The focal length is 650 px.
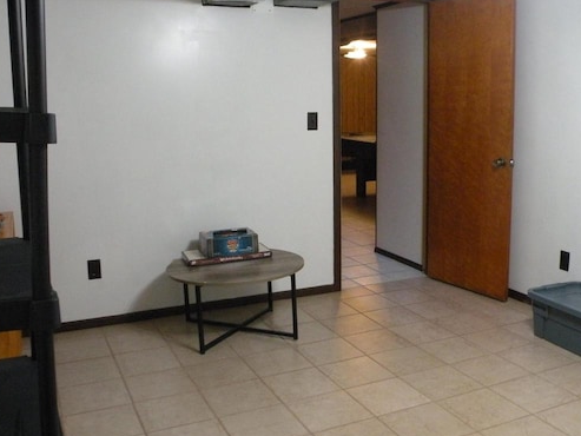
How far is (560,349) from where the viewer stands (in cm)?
344

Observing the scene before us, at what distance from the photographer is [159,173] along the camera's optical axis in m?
3.90

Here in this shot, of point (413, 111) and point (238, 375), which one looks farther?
point (413, 111)

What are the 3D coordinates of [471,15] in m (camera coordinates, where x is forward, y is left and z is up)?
(4.12, -1.17, 1.30)

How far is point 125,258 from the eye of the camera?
12.8 ft

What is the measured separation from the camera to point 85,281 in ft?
12.6

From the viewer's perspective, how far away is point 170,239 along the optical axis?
157 inches

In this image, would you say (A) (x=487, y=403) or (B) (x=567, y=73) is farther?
(B) (x=567, y=73)

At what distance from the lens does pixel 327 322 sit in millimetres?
3938

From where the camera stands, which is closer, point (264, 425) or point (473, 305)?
point (264, 425)

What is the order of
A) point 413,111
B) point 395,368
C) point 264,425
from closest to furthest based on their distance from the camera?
point 264,425
point 395,368
point 413,111

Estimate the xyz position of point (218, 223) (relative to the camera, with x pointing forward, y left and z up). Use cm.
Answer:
(411, 45, -3)

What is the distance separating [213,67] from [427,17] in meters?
1.69

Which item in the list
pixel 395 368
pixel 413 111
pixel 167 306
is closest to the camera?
pixel 395 368

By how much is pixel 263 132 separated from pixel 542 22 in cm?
183

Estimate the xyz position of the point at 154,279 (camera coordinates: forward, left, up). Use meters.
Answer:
(3.99, 0.82, -0.37)

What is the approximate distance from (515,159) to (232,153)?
1.82 metres

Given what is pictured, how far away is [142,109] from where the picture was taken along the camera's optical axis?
149 inches

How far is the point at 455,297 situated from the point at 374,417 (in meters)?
1.79

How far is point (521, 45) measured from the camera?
4.02 m

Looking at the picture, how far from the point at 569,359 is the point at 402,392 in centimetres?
98

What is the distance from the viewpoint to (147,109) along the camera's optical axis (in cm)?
380

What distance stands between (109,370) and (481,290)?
8.00 ft
